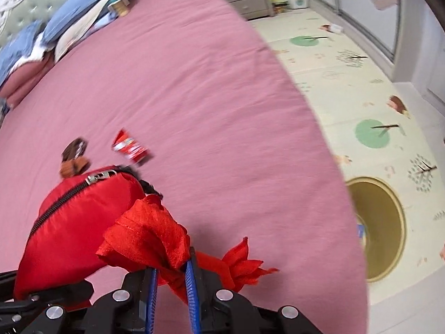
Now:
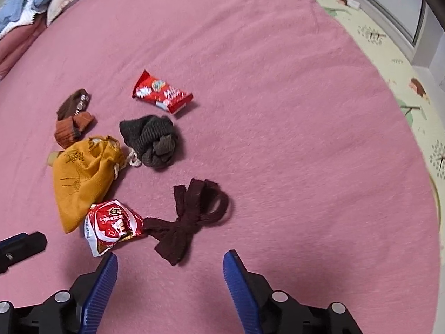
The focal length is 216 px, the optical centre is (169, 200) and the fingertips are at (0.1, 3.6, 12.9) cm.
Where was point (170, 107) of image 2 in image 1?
[134, 158]
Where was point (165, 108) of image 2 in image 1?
[131, 159]
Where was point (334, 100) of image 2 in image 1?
[250, 144]
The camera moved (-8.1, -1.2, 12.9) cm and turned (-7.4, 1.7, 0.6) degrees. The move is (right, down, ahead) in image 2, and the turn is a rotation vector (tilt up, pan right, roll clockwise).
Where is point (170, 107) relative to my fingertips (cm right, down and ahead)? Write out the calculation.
Match in image 1: (134, 158)
Lens distortion: small
Without the rotation = (134, 158) rotated by (7.4, -1.7, -0.6) degrees = (125, 128)
Parallax in x = 125 - 170 = -45 px
Pixels from centre = 125 - 169 = -44 px
Depth = (focal length * move right - pixels from centre * move ahead) / parallax = (216 * (-8.1) - (-44) * 12.9) / (-45) = (-1749.6 - (-567.6)) / (-45) = -1182 / (-45) = 26.3 cm
Right of the camera: about 0.1 cm
Down from the camera: about -12.1 cm
Offset = (right, down, depth) - fingertips = (0.1, -12.1, 26.3) - (0.1, 3.6, 12.9) = (0.0, -15.7, 13.4) cm
Between the fingers? no
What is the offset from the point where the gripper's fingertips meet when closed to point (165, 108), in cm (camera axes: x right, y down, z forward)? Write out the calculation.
Match in image 1: (131, 159)
Lens distortion: small
Without the rotation = (131, 159) rotated by (7.4, -1.7, -0.6) degrees = (122, 129)
Parallax in x = 122 - 165 = -43 px
Pixels from centre = 122 - 169 = -47 px
Depth = (focal length * move right - pixels from centre * move ahead) / parallax = (216 * (-8.1) - (-47) * 12.9) / (-43) = (-1749.6 - (-606.3)) / (-43) = -1143.3 / (-43) = 26.6 cm
Right of the camera: about -0.6 cm
Down from the camera: about -12.1 cm
Offset = (right, down, depth) - fingertips = (-0.6, -12.1, 26.6) - (0.1, 3.6, 12.9) = (-0.7, -15.7, 13.7) cm
Between the fingers? no
